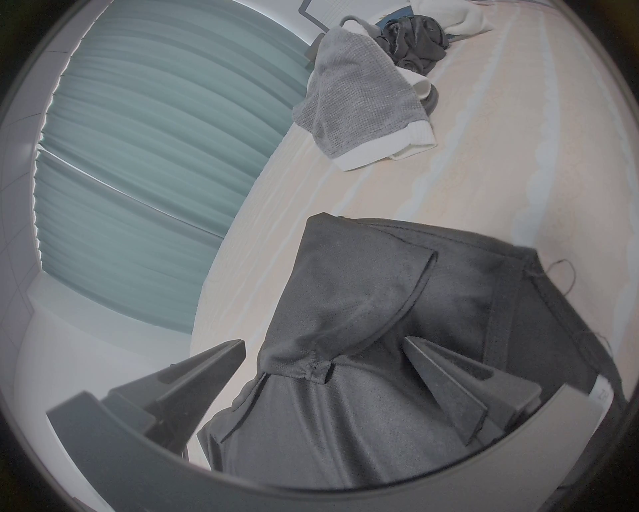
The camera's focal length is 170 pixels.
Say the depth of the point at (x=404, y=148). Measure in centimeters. Estimated at 13.4 cm.
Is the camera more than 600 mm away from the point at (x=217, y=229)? yep
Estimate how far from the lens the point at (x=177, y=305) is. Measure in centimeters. It's about 165.2 cm away.
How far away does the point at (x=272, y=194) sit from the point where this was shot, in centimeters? Looks like 44.0 cm.
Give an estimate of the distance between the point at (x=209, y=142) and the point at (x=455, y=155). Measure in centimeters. Roughly 146.8 cm in a straight line.
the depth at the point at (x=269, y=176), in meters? That's 0.619 m.
